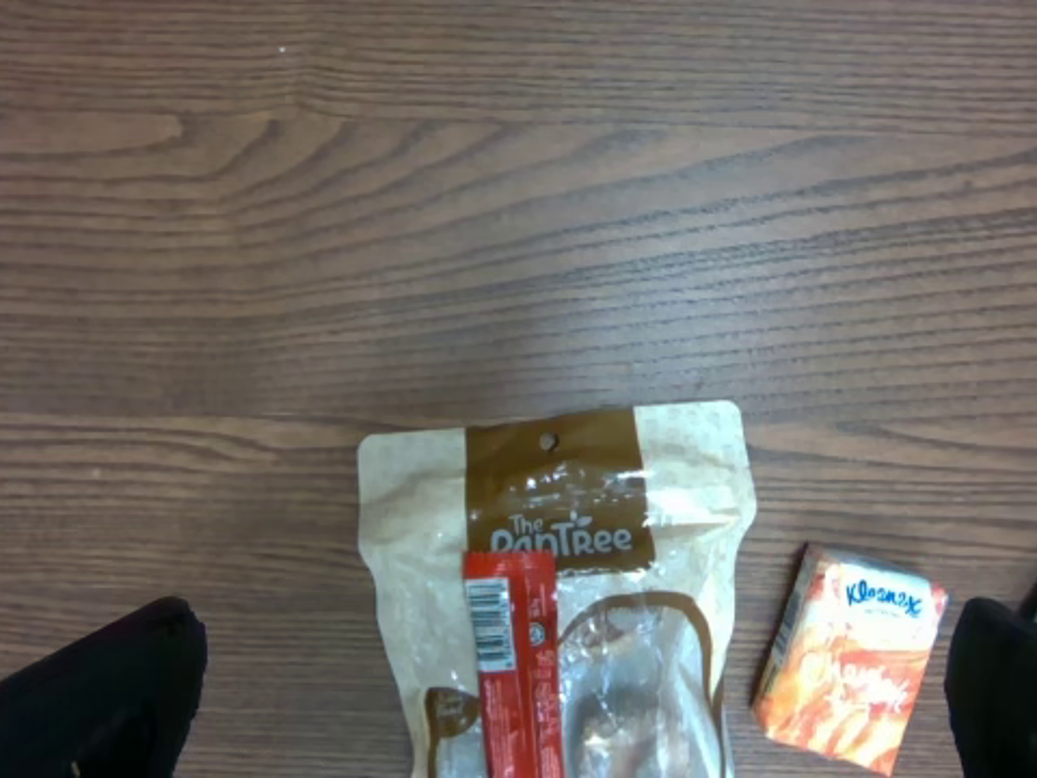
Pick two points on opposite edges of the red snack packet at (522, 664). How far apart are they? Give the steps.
Physical size ≈ 2.8 cm
Edges: (478, 667), (555, 663)
Size in the image = √((555 - 478)² + (667 - 663)²) = 77 px
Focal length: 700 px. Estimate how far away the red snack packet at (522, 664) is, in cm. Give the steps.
Distance from the camera = focal length · physical size / size in the image = 700 · 2.8 / 77 = 25.5 cm
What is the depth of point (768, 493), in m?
0.289
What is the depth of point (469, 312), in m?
0.287
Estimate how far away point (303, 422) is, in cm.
28.5
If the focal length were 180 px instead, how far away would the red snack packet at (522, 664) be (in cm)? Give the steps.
Distance from the camera = focal length · physical size / size in the image = 180 · 2.8 / 77 = 6.5 cm
